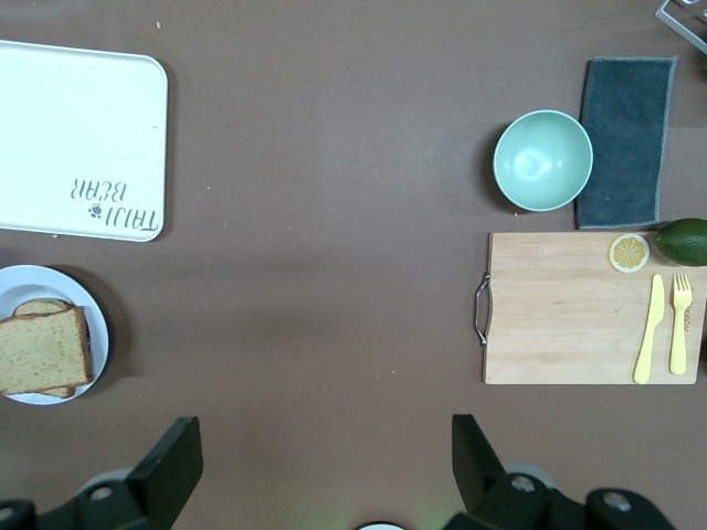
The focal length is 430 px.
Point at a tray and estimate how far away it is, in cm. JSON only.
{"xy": [82, 110], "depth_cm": 61.7}
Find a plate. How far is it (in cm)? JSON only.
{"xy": [23, 282], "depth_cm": 63.2}
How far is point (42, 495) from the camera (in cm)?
71.6
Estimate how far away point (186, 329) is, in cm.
66.8
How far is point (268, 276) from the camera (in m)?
0.65
